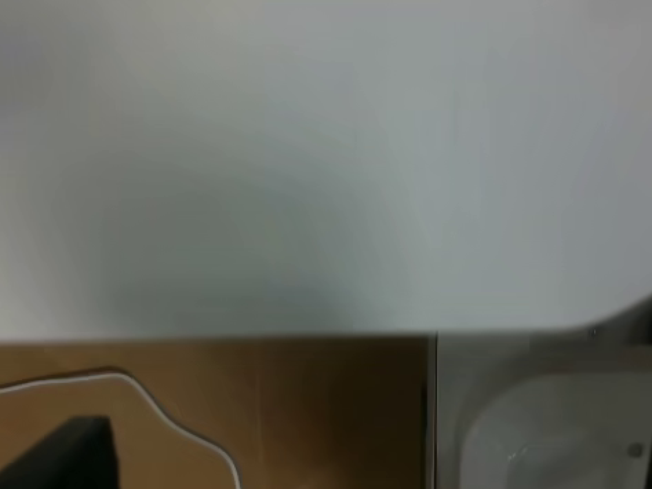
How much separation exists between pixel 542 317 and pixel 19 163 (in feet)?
0.633

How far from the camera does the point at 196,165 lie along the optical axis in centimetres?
28.5

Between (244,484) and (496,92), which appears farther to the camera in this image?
(244,484)

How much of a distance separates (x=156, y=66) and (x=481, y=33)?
104mm

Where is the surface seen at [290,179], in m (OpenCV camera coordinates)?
(-0.012, -0.022, 0.289)

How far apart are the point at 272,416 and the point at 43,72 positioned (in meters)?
0.233

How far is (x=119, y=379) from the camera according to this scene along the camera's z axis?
0.439 meters

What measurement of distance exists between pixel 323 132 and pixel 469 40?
0.056 m

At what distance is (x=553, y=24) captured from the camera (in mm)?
269

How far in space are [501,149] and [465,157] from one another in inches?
0.49

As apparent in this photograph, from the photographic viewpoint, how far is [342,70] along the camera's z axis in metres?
0.273

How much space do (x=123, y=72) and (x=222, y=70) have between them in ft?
0.102

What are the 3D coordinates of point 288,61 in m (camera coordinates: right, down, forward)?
(-0.012, -0.059, 0.271)

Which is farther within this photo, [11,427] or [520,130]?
[11,427]

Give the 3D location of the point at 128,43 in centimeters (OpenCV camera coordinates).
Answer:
(-6.1, -6.3, 26.6)

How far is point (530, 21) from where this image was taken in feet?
0.880

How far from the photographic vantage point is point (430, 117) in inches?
11.06

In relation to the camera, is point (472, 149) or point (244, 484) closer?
point (472, 149)

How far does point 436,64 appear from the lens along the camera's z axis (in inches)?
10.73

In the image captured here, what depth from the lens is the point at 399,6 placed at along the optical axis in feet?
0.866

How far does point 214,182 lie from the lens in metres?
0.288
